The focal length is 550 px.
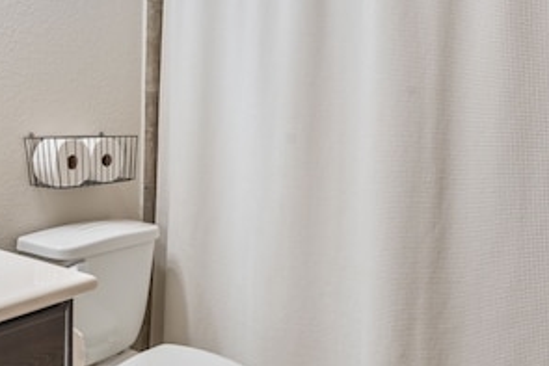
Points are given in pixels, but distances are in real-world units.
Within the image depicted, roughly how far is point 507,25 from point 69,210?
1.23 m

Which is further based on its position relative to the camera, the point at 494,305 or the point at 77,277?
the point at 494,305

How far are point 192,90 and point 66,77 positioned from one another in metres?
0.43

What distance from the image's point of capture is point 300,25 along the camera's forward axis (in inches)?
62.5

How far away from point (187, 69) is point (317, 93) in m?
0.45

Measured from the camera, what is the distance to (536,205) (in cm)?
141

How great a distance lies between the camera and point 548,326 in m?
1.43

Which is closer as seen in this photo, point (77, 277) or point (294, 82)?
point (77, 277)

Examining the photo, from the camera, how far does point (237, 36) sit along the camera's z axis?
1.69 m

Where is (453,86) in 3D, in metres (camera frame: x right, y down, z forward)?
(0.42, -0.24, 1.46)

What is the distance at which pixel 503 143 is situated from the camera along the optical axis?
142 cm

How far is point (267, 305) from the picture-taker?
5.62 ft

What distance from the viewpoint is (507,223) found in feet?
4.72

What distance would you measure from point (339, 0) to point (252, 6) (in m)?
0.26

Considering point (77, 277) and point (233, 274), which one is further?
point (233, 274)

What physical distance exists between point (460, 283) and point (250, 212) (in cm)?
58

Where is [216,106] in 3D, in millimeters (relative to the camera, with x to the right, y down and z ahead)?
(-191, -247, 1748)

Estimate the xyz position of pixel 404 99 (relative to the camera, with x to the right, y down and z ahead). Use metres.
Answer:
(0.31, -0.22, 1.48)

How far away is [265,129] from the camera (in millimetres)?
1665

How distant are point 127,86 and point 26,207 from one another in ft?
1.77

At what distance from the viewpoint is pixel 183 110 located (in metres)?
1.78

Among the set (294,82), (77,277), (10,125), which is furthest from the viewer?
(294,82)

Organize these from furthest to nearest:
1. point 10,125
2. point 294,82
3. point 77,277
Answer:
point 294,82 > point 10,125 > point 77,277
